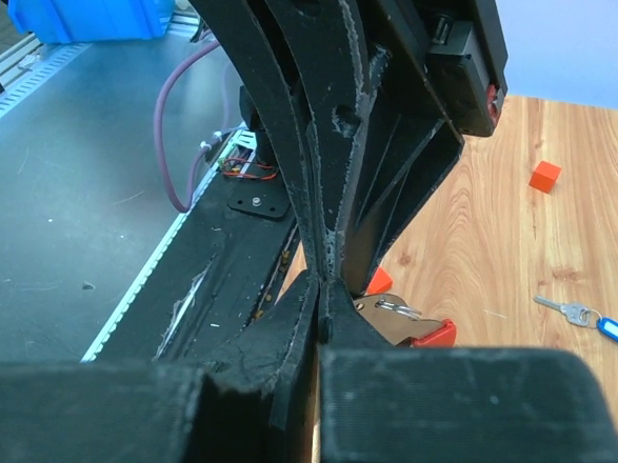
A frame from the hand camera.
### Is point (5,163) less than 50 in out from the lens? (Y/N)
Y.

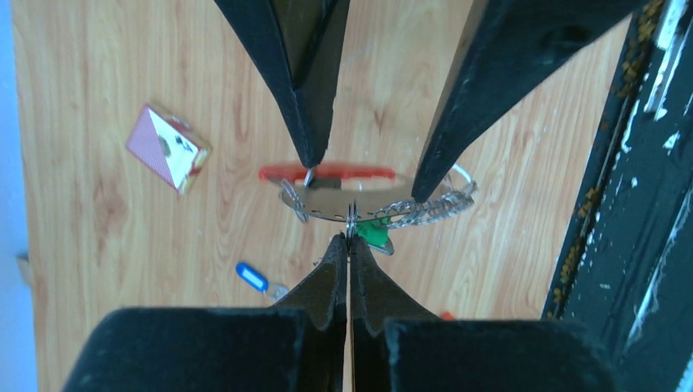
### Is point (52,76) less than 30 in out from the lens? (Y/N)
Y.

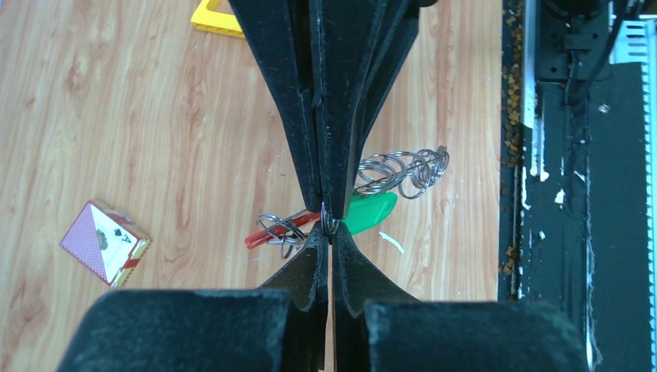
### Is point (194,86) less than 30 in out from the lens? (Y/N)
Y.

